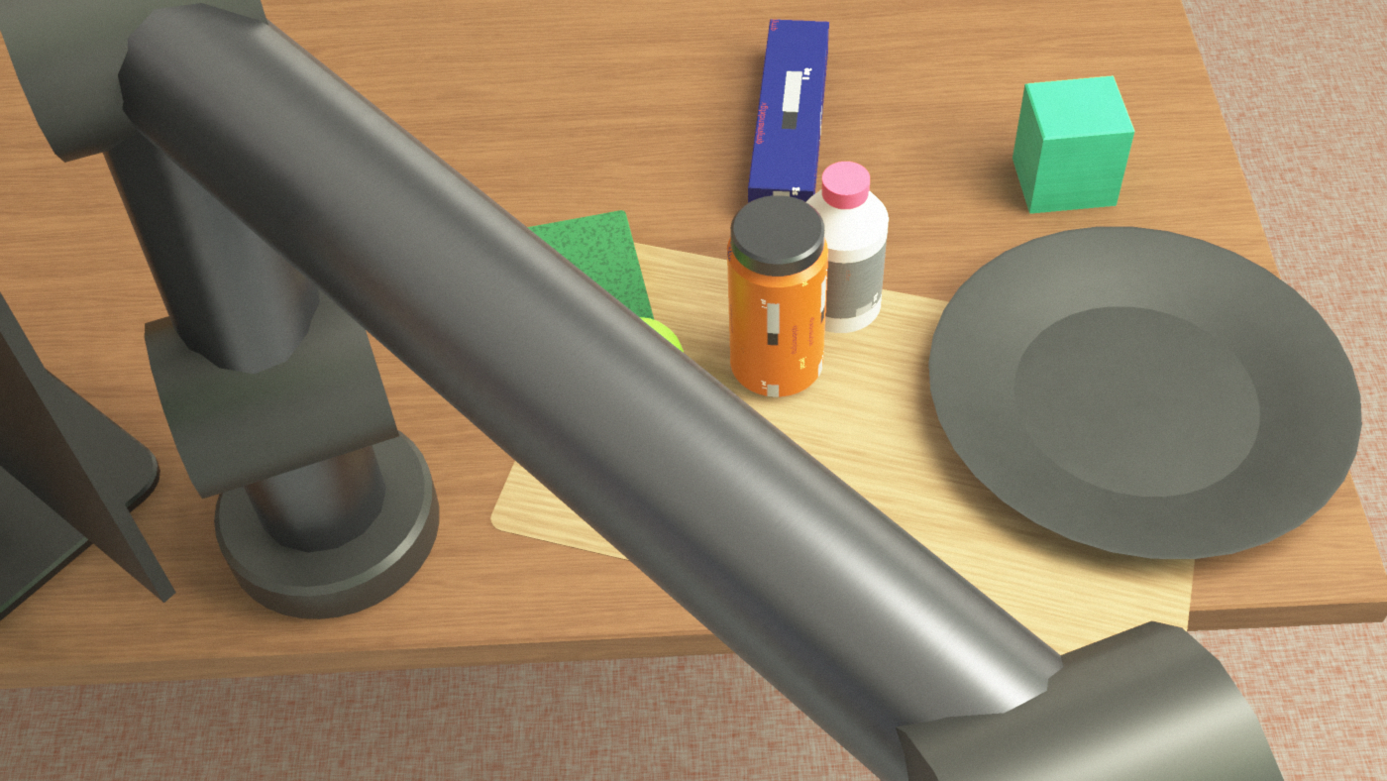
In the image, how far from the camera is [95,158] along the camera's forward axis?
1.19 meters

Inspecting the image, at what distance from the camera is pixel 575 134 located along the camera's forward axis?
3.897 ft

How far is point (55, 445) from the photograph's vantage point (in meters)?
0.71

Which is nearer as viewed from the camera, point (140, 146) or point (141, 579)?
point (140, 146)

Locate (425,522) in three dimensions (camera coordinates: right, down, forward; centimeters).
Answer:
(-16.2, 8.0, 93.8)

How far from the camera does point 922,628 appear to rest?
1.811 ft

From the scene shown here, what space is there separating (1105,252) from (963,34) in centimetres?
26.6

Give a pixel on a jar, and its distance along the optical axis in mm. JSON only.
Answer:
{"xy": [777, 294], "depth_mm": 937}

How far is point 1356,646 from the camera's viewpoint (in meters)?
1.81

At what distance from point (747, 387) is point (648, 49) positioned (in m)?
0.36

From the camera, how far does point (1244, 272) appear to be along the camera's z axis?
1.05m

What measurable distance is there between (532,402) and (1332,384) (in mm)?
605

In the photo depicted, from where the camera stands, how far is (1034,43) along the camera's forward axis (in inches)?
48.53

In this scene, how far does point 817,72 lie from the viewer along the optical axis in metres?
1.17

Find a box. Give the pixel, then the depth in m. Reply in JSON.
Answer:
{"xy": [790, 110], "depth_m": 1.145}

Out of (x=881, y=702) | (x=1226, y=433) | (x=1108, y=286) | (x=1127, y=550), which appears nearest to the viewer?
(x=881, y=702)

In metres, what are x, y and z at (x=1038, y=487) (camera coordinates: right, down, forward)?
(0.212, 0.059, 0.957)

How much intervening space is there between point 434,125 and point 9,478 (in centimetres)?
40.8

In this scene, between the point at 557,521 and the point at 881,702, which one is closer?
the point at 881,702
